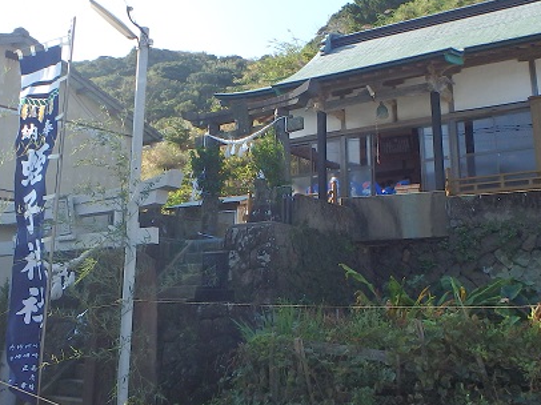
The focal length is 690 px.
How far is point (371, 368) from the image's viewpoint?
8196mm

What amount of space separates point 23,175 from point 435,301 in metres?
6.47

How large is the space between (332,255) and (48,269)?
5.14 m

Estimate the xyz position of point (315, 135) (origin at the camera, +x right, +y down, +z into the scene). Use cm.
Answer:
(118, -178, 1817)

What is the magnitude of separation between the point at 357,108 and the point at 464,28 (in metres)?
3.96

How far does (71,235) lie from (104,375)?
108 inches

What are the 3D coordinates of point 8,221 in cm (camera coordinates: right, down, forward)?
(-598, 42, 1604)

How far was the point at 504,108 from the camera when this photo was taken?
15561 millimetres

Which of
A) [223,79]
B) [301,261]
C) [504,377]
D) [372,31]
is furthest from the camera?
[223,79]

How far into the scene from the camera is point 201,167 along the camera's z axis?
14968 millimetres

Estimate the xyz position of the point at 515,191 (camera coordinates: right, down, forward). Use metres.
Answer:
(4.80, -0.23, 13.66)

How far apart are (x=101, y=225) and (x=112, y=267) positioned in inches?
60.1

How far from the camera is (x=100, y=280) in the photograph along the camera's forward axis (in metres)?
9.40

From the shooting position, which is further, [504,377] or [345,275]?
[345,275]

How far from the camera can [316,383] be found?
845 cm

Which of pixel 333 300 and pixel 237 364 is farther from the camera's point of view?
pixel 333 300

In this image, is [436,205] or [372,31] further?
[372,31]

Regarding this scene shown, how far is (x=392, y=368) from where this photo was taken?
805cm

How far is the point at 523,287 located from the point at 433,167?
20.6 feet

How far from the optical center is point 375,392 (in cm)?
803

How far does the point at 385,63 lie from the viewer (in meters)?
15.1

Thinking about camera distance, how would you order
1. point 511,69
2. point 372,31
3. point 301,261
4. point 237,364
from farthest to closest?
point 372,31, point 511,69, point 301,261, point 237,364

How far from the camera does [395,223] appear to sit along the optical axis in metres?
13.9
